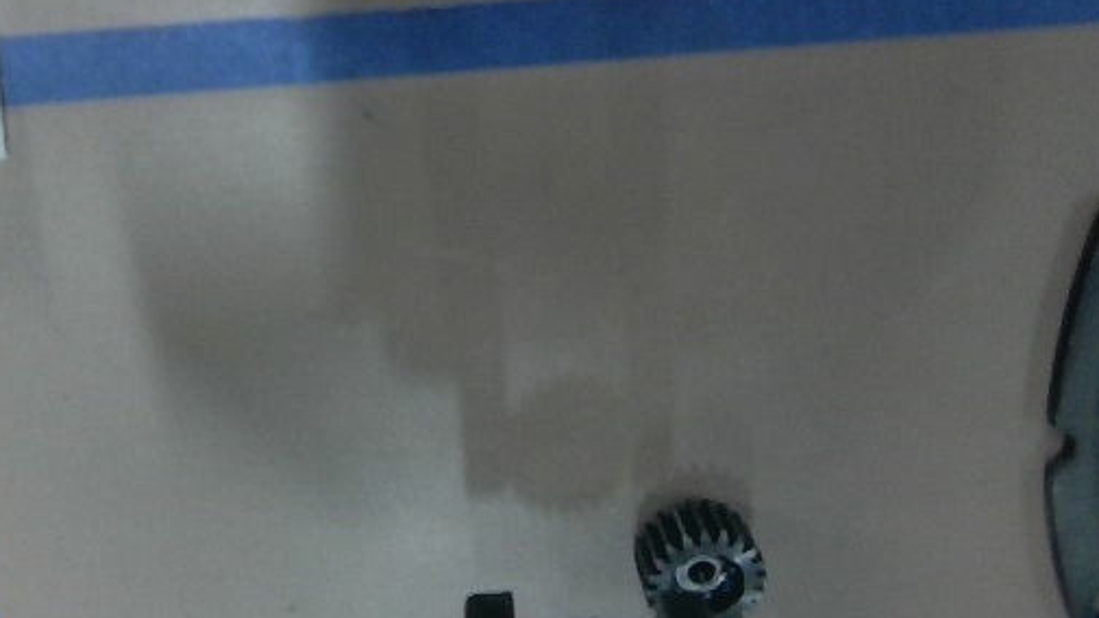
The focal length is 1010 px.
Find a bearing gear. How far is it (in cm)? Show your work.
Pixel: (697, 549)
Edges: (645, 587), (755, 544)
Apparent size = sqrt((755 - 645)^2 + (587 - 544)^2) = 118 px
Actual size: about 2.1 cm
Depth = focal length * actual size / apparent size = 1010 * 2.1 / 118 = 18.0 cm
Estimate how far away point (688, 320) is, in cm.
17.1
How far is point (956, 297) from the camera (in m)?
0.173
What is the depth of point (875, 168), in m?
0.164
